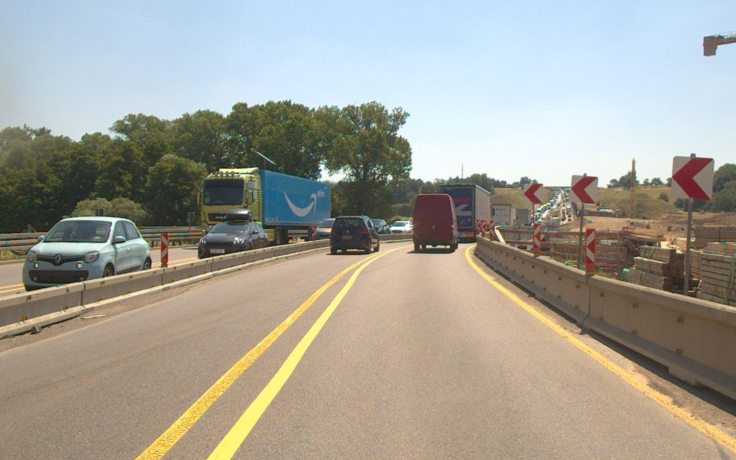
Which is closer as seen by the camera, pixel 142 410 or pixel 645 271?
pixel 142 410

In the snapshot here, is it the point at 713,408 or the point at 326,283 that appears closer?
the point at 713,408

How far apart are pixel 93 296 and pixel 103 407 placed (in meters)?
6.97

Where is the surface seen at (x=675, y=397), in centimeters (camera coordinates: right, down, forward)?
(295, 153, 741)

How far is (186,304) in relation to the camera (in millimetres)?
14689

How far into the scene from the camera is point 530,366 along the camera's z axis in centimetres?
892

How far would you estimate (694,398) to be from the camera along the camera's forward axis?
7344mm

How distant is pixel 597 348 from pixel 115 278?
27.6 ft

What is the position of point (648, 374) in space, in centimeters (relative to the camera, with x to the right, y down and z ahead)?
(312, 153, 861)

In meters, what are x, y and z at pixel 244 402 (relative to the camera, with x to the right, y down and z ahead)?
(-1.07, 1.44, 6.87)

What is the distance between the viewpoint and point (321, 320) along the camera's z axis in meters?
12.4

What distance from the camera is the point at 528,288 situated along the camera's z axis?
58.6ft

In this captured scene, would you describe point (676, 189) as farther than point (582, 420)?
Yes

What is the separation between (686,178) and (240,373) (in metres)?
5.85

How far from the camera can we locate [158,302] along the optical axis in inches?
593

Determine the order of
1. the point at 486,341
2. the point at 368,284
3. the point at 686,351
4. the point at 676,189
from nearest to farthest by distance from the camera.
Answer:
the point at 686,351 < the point at 676,189 < the point at 486,341 < the point at 368,284

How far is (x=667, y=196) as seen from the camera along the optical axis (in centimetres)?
967

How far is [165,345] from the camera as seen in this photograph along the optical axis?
9.95 meters

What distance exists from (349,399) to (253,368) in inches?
67.6

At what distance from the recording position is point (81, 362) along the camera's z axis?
8.66 m

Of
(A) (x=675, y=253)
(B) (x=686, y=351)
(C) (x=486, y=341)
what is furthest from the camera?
(A) (x=675, y=253)

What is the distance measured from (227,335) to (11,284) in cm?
1032

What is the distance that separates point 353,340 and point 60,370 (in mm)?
3864
